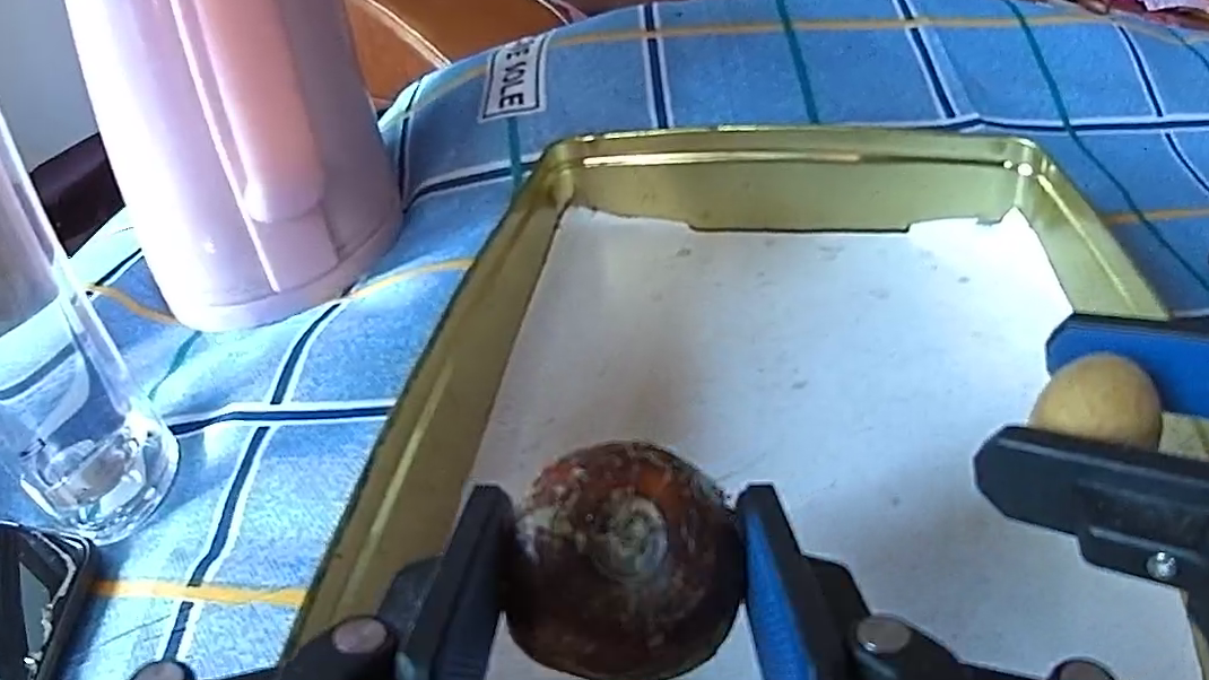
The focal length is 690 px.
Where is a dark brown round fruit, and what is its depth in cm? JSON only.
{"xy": [626, 555], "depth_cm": 10.2}
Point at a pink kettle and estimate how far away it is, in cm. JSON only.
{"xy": [249, 162], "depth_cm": 20.3}
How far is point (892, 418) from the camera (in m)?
0.192
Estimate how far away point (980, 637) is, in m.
0.133
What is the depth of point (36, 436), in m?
0.165
